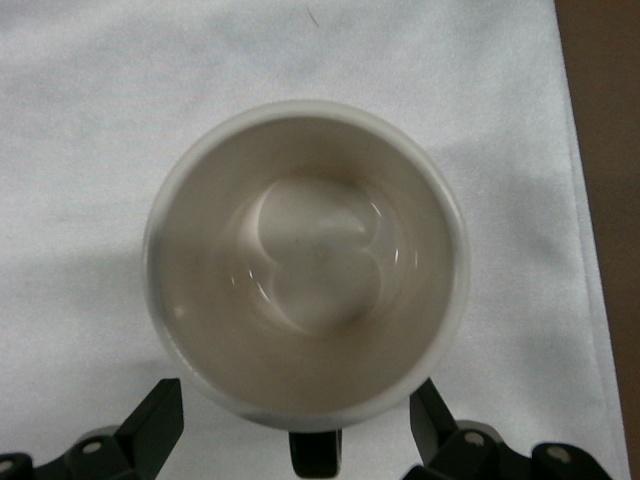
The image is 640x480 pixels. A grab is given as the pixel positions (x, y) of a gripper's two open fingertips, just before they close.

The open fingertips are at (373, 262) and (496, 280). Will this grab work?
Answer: Yes

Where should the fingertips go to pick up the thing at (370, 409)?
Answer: [[119, 285], [277, 291]]

